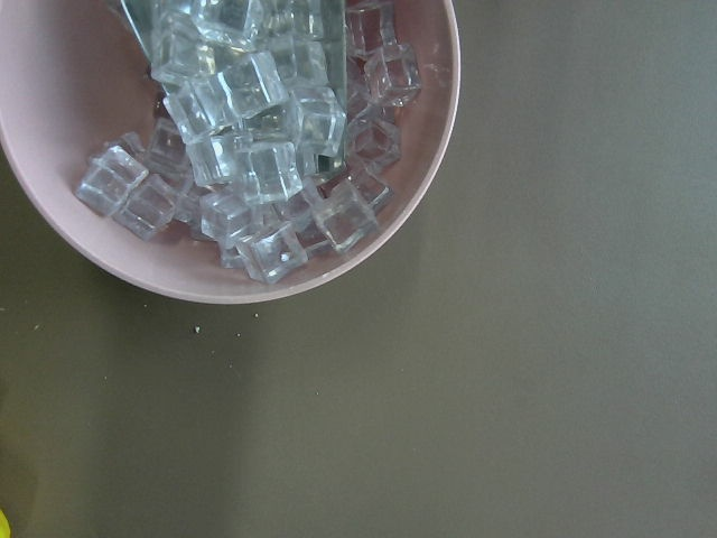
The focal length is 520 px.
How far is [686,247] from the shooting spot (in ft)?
1.060

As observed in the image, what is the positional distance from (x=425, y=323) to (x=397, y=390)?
0.046 meters

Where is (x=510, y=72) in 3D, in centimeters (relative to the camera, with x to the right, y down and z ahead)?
(9.2, -11.9, 31.5)

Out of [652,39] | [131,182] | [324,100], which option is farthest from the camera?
[652,39]

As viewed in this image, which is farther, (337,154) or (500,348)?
(500,348)

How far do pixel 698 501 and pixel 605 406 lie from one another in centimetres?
8.9

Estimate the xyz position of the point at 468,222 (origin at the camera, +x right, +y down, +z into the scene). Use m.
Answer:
(0.067, -0.028, 0.320)

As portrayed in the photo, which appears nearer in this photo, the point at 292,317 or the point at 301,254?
the point at 301,254

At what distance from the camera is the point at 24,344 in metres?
0.320

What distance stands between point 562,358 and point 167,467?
258mm

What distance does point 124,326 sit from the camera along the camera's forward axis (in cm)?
32.1

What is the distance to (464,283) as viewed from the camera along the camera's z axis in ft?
1.058

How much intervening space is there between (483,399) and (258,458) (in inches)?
5.78

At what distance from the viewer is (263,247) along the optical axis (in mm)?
239

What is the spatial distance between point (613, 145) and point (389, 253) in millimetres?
153

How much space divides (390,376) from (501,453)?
0.284 feet

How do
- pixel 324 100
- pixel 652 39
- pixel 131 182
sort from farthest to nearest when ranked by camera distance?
pixel 652 39, pixel 131 182, pixel 324 100

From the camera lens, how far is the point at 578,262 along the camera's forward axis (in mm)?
323

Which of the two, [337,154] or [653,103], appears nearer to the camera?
[337,154]

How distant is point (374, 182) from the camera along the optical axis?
9.91 inches

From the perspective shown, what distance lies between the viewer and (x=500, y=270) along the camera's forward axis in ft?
1.057

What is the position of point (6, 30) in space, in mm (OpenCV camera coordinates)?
(-151, -101, 220)

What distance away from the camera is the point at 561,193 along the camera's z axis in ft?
1.050
